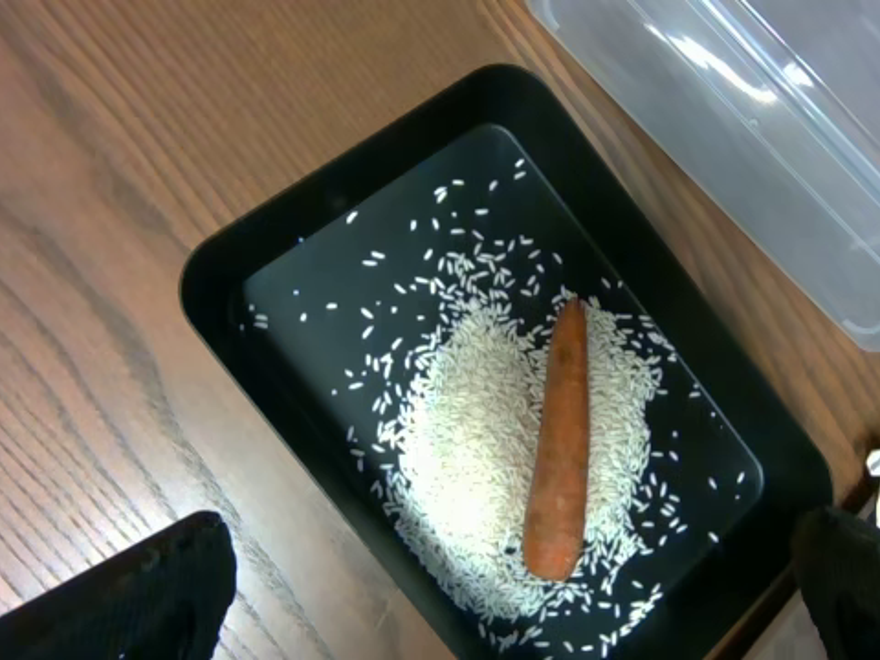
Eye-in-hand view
Query: whats closer to the camera the black tray or the carrot
Result: carrot
Query: For my lab report, what is the width of the carrot, in cm? No need to be exact.
Result: 2
Query: wondering how long the carrot is
[cm] No need to be exact.
Result: 13
